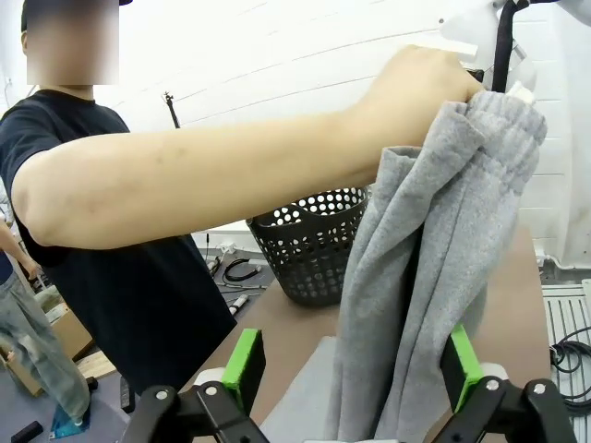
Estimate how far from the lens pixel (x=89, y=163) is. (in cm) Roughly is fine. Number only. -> 21
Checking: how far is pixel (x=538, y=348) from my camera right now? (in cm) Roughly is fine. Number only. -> 39
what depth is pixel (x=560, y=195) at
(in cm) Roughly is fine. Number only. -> 133
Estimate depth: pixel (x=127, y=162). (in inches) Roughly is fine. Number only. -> 8
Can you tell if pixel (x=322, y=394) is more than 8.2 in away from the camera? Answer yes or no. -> yes
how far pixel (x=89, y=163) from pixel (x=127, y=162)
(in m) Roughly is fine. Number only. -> 0.04
